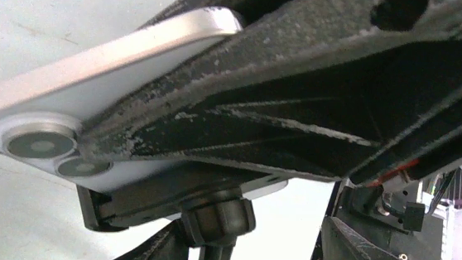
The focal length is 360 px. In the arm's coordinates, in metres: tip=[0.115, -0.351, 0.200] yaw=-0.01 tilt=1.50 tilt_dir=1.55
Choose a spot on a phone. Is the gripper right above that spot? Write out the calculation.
Phone: at (30, 111)
Where the gripper would land: (252, 224)
Error right in the picture: about -0.060 m
Error up in the picture: about -0.015 m (as if seen from straight overhead; perspective puts the point's pixel above the landing spot)
Picture right, in the arm's axes = (cos(yaw), sin(yaw)) = (cos(-0.01), sin(-0.01)) = (1.000, -0.010)
Picture up, in the arm's axes = (-sin(yaw), cos(yaw)) = (0.010, 1.000)
Move = error right * picture right + error up * picture up = -0.060 * (1.000, -0.010) + (-0.015) * (0.010, 1.000) = (-0.060, -0.014) m
Target = tip + move = (0.115, -0.351) + (-0.060, -0.014) = (0.055, -0.365) m
Length of the move = sqrt((-0.060)^2 + (-0.014)^2) = 0.062 m
Lined up (within 0.02 m)? 0.062 >= 0.02, so no
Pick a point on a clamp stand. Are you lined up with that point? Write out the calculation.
Clamp stand: at (215, 227)
Where the gripper would land: (252, 224)
Error right in the picture: about -0.016 m
Error up in the picture: about -0.014 m
Picture right, in the arm's axes = (cos(yaw), sin(yaw)) = (cos(-0.01), sin(-0.01)) = (1.000, -0.010)
Picture up, in the arm's axes = (-sin(yaw), cos(yaw)) = (0.010, 1.000)
Move = error right * picture right + error up * picture up = -0.016 * (1.000, -0.010) + (-0.014) * (0.010, 1.000) = (-0.016, -0.014) m
Target = tip + move = (0.115, -0.351) + (-0.016, -0.014) = (0.099, -0.365) m
Length of the move = sqrt((-0.016)^2 + (-0.014)^2) = 0.021 m
Lined up (within 0.02 m)? 0.021 >= 0.02, so no
